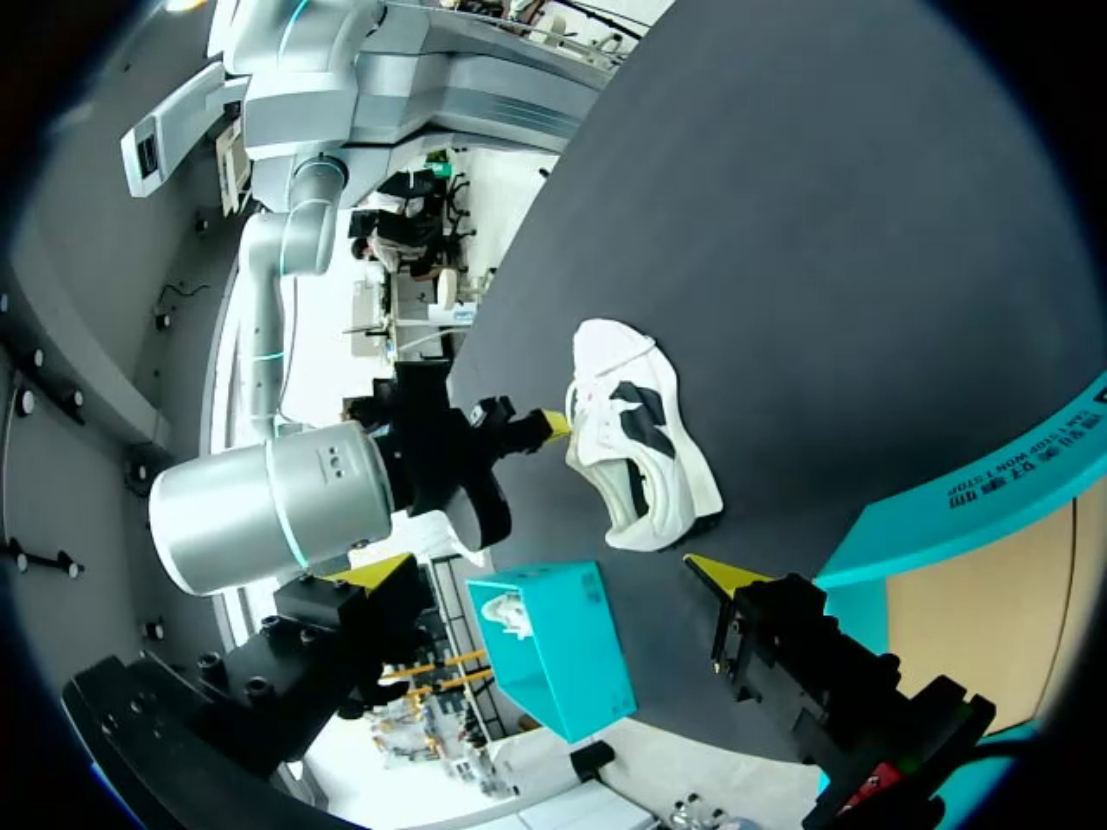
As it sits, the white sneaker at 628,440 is 0.105 m tall.
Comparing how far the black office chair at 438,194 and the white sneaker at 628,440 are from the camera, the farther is the black office chair.
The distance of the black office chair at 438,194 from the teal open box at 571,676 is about 4.398 m.
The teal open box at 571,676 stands 0.136 m high.
